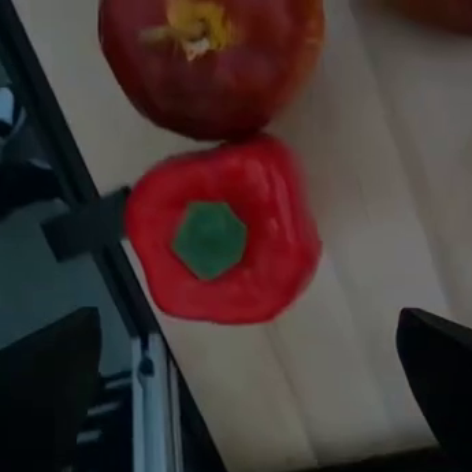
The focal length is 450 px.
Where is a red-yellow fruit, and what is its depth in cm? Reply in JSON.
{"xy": [211, 56], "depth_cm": 13.1}
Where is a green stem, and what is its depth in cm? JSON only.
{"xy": [222, 246], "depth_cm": 15.1}
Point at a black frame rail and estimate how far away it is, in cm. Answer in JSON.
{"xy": [92, 226], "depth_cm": 24.1}
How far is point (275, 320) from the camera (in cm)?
23.9
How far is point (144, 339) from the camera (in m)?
0.260
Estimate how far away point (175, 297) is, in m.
0.158
